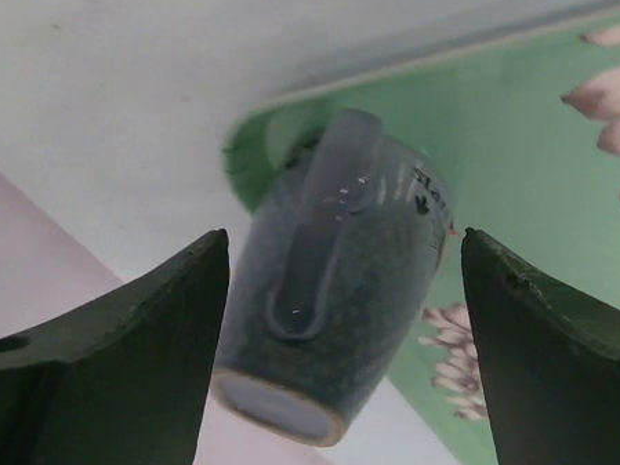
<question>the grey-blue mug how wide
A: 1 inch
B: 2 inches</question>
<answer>B</answer>
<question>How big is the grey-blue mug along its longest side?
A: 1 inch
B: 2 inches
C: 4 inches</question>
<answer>C</answer>
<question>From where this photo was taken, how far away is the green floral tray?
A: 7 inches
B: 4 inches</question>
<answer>A</answer>
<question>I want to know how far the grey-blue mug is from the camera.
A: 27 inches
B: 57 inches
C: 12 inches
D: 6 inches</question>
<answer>D</answer>
